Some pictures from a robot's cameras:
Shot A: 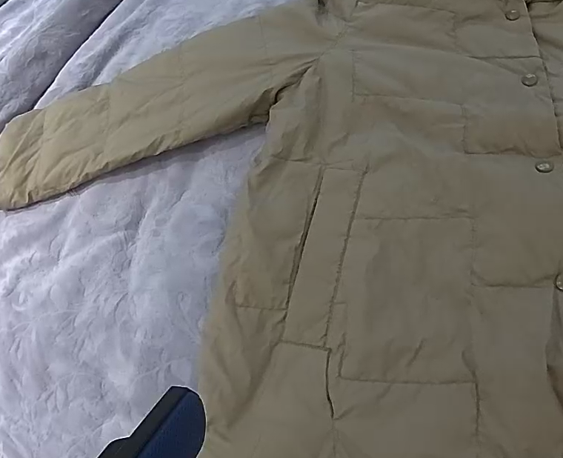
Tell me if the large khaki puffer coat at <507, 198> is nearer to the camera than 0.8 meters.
yes
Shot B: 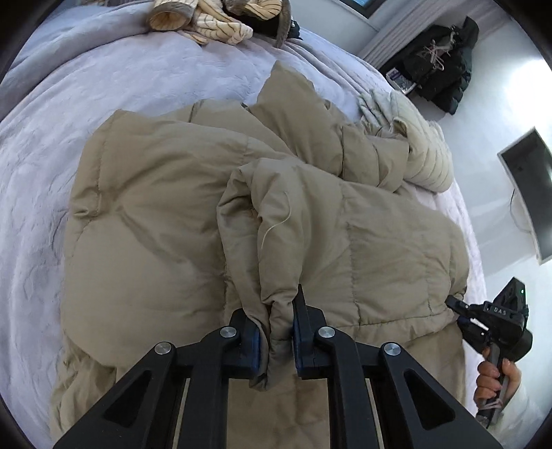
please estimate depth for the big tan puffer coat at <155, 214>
The depth at the big tan puffer coat at <155, 214> is 0.115 meters.
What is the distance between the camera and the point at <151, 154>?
The range from the camera to the point at <151, 154> is 0.108 meters.
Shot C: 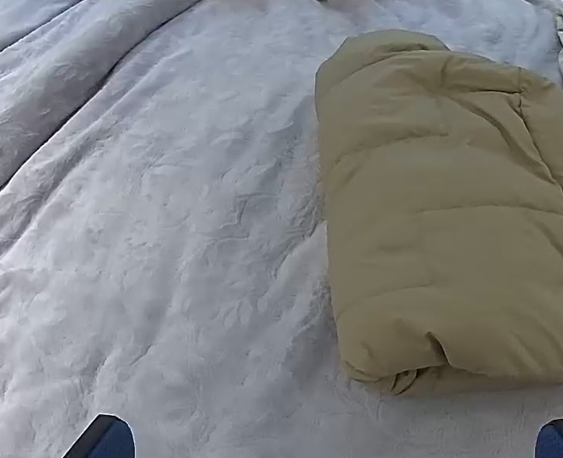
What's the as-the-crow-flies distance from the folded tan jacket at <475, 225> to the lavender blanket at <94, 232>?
The vector from the folded tan jacket at <475, 225> to the lavender blanket at <94, 232> has a length of 0.398 meters.
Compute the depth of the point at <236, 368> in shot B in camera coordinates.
The distance from the camera to the point at <236, 368> in shot B comes out to 0.061 meters.
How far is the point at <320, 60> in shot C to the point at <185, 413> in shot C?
The 3D distance between the point at <320, 60> in shot C and the point at <185, 413> in shot C comes to 0.478 meters.
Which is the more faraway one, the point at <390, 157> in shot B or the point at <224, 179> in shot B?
Out of the point at <390, 157> in shot B and the point at <224, 179> in shot B, the one further from the camera is the point at <390, 157> in shot B.
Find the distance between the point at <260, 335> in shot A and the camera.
The camera is separated from the point at <260, 335> in shot A by 0.342 meters.
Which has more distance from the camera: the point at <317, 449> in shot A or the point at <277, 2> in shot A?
Out of the point at <277, 2> in shot A and the point at <317, 449> in shot A, the one further from the camera is the point at <277, 2> in shot A.
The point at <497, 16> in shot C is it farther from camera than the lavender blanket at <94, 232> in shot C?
yes
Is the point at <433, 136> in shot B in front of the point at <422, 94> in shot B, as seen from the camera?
yes
